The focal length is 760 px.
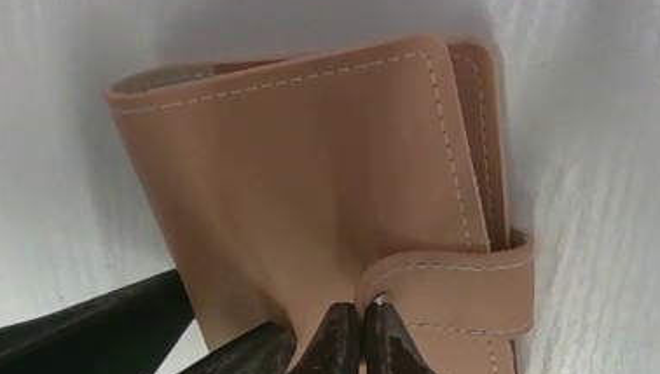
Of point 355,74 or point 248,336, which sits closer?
point 355,74

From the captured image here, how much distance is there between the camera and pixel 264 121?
14.8 cm

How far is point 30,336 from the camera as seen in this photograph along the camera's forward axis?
151mm

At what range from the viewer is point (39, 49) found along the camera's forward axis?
173mm

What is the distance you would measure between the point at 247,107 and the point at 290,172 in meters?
0.015

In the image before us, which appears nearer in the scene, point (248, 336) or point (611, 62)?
point (611, 62)

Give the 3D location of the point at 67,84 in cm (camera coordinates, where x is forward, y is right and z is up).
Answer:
(17.6, -5.9, 2.3)

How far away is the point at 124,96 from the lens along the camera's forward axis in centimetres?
15.2

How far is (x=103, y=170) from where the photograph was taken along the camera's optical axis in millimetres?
185

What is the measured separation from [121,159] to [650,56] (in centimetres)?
11.9

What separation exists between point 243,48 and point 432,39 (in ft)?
0.143

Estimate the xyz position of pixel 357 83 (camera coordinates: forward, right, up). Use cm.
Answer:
(14.1, 0.5, 1.9)

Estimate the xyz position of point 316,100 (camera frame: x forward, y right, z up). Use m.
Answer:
(0.144, -0.002, 0.016)

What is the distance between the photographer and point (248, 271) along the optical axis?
166 millimetres

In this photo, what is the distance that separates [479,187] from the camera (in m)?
0.152

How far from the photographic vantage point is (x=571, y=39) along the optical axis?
5.49 inches

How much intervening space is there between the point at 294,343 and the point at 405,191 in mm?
48

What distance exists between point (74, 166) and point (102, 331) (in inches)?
1.78

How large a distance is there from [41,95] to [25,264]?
0.178ft

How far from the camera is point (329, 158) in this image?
149 mm

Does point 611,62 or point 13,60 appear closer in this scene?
point 611,62
